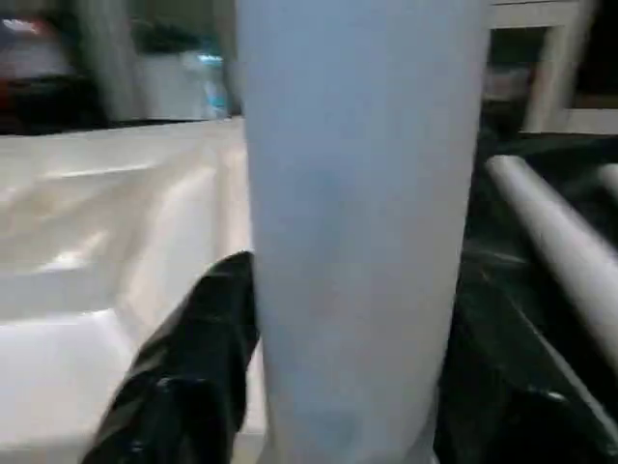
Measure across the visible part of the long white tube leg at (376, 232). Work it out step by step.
Actual size ≈ 3.8 cm
Endpoints: (254, 232), (462, 232)
Apparent size = 462 - 254 = 208 px
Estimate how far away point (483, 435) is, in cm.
6.4
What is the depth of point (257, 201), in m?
0.070
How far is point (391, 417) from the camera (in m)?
0.077
